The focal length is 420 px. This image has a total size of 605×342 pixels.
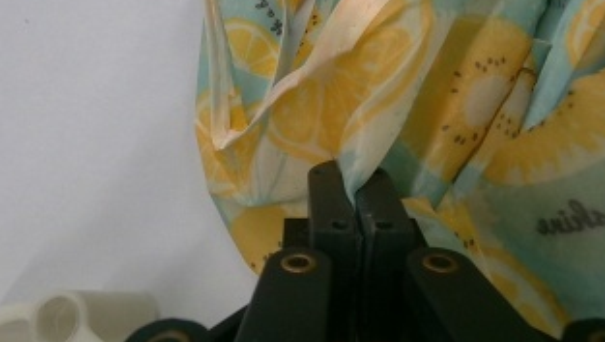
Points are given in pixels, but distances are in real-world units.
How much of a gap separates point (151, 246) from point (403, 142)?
10.3 centimetres

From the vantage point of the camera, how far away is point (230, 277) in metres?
0.145

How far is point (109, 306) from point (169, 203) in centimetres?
4.5

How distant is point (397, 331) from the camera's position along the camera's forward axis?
7.9cm

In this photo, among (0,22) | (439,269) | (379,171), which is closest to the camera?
(439,269)

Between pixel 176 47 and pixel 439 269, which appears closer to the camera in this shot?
pixel 439 269

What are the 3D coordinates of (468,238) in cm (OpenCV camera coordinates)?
(3.8, 1.5, 9.6)

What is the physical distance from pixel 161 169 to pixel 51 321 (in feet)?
0.213

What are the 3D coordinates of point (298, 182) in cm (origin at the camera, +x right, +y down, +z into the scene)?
(-0.1, 0.3, 11.3)

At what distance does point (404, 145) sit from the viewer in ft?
0.320

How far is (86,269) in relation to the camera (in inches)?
6.17

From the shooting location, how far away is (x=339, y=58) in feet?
0.296

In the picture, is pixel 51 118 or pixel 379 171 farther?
pixel 51 118

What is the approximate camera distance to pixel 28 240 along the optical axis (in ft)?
0.543

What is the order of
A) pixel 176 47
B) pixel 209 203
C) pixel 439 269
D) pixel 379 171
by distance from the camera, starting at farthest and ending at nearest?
pixel 176 47 → pixel 209 203 → pixel 379 171 → pixel 439 269

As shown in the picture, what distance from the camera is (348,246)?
0.078 m

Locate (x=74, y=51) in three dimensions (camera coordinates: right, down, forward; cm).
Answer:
(-10.2, -5.4, 18.6)

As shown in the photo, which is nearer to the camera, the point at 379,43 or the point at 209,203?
the point at 379,43

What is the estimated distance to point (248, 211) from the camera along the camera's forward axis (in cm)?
12.3

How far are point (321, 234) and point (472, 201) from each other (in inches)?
1.68

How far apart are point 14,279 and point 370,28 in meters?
0.164

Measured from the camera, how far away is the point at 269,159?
110mm

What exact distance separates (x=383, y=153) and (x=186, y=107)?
0.102 m
